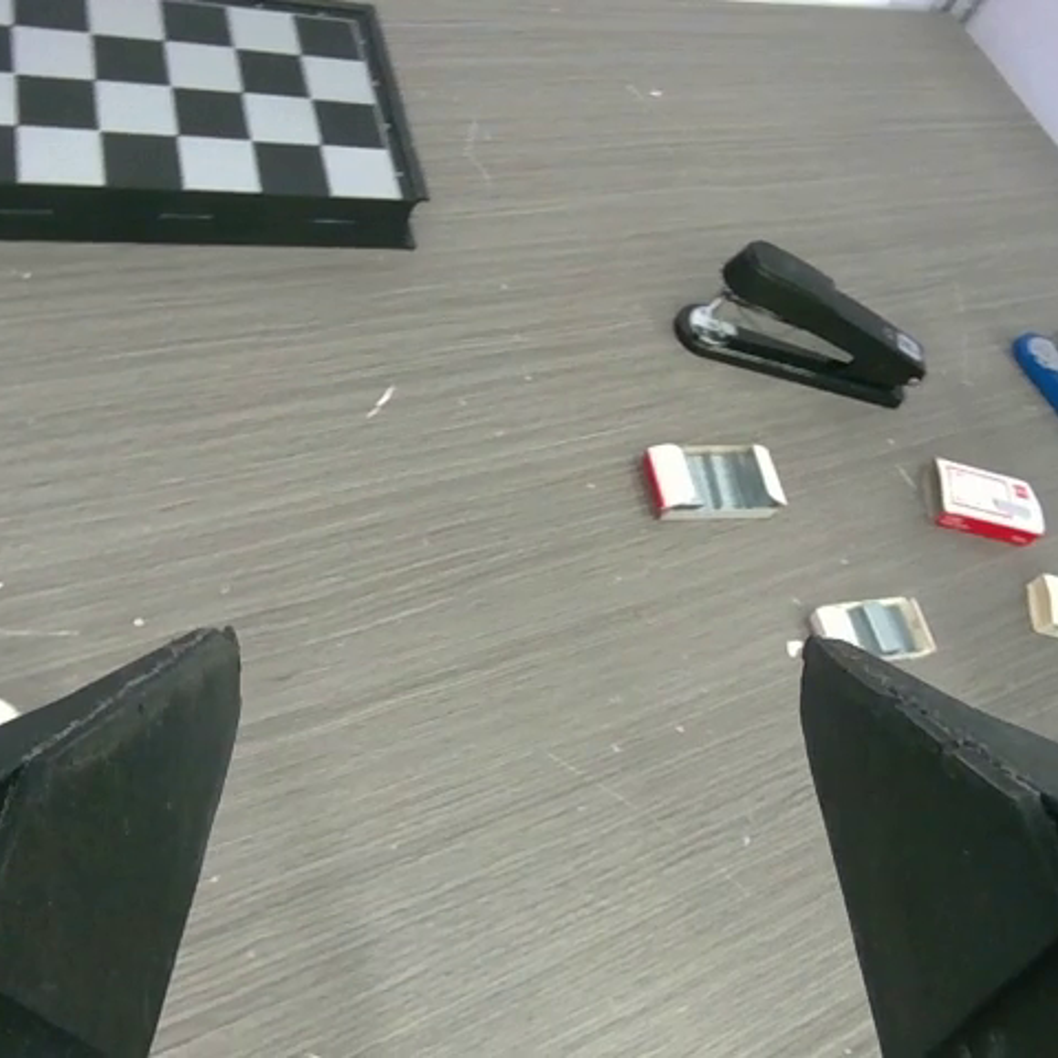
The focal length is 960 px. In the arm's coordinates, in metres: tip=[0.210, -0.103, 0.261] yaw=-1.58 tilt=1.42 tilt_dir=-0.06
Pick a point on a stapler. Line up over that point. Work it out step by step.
Stapler: at (776, 287)
Spot straight below the gripper: (324, 914)
Offset right in the image ~ 0.200 m
Offset up in the image ~ 0.318 m
Image right, in the arm's axes = (cos(yaw), sin(yaw)) = (cos(-1.58), sin(-1.58)) = (-0.009, -1.000)
Image up, in the arm's axes = (-sin(yaw), cos(yaw)) = (1.000, -0.009)
Move = offset right * image right + offset up * image up = 0.200 * (-0.009, -1.000) + 0.318 * (1.000, -0.009) = (0.316, -0.203) m
Target = tip + move = (0.210, -0.103) + (0.316, -0.203) = (0.526, -0.306) m
Length of the move = sqrt(0.316**2 + (-0.203)**2) = 0.376 m
Lined up already (within 0.02 m)? 0.376 >= 0.02, so no
